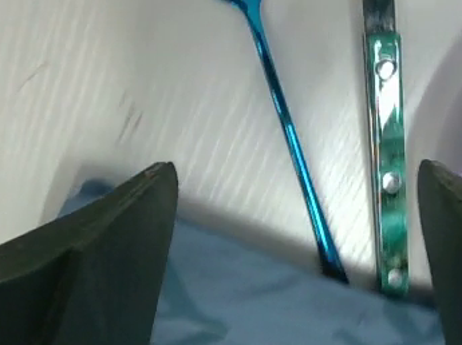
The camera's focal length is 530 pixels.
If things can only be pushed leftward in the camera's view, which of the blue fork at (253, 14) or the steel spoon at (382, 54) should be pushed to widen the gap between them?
The blue fork.
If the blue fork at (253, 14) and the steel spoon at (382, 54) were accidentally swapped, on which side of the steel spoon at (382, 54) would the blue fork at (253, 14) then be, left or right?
Right.
